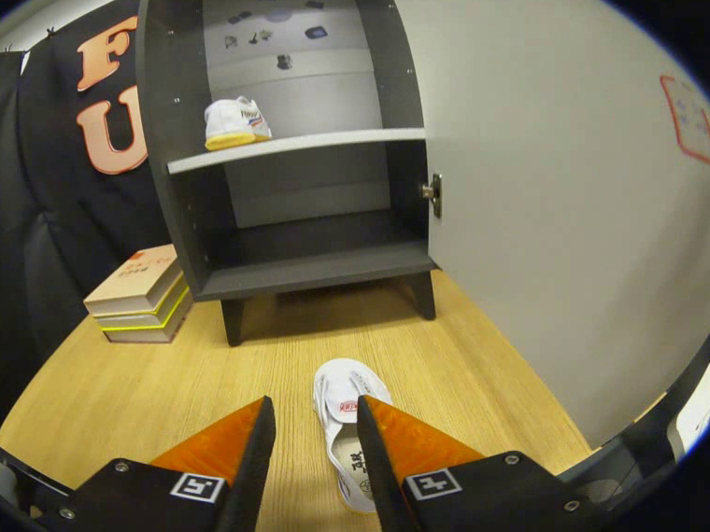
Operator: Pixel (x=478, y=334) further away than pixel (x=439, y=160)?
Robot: Yes.
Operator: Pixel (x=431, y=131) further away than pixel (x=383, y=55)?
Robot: No.
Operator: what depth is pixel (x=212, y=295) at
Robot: 35.6 cm.
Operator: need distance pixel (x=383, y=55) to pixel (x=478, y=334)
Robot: 55.6 cm.
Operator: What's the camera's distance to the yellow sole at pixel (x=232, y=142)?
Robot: 31.2 cm.
